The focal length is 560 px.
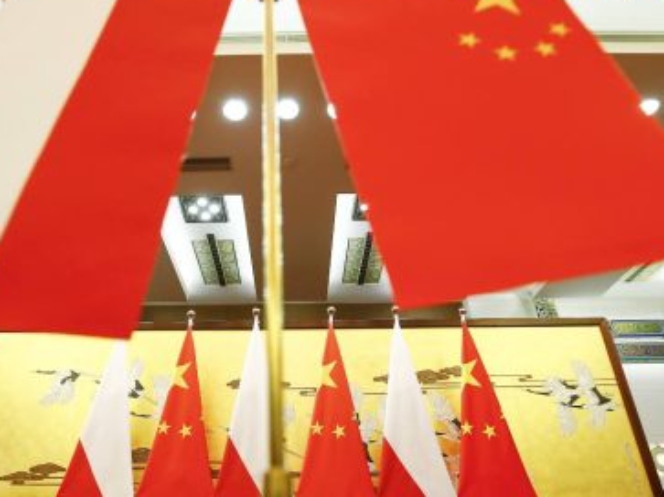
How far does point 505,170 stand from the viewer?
1.20m

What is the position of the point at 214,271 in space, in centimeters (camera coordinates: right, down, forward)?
(-128, 25, 606)

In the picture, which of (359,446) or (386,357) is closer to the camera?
(359,446)

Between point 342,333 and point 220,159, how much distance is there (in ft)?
5.63

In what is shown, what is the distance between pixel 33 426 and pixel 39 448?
0.18m

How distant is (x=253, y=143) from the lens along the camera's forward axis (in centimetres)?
398

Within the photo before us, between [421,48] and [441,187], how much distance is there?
1.36ft

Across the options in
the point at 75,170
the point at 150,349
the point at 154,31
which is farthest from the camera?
the point at 150,349

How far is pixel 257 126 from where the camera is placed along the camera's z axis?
3.82 meters

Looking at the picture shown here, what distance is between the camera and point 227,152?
4074 millimetres

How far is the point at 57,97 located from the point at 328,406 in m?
3.05

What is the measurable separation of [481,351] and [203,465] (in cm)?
234

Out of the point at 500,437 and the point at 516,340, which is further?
the point at 516,340

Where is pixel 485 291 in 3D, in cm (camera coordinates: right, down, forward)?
(28, 8, 106)

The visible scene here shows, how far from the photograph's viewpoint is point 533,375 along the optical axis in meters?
4.57

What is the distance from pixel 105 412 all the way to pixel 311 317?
3033 mm

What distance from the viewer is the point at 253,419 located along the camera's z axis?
382 centimetres

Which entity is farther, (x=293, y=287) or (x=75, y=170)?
(x=293, y=287)

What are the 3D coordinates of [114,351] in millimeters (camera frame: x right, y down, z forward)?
(-1558, 739, 3921)

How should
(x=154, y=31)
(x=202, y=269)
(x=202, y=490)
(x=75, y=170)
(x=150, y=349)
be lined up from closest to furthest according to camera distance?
(x=75, y=170)
(x=154, y=31)
(x=202, y=490)
(x=150, y=349)
(x=202, y=269)

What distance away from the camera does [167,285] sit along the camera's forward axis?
19.4 feet

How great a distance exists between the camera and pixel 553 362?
464 centimetres

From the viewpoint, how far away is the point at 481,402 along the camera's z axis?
3.91 metres
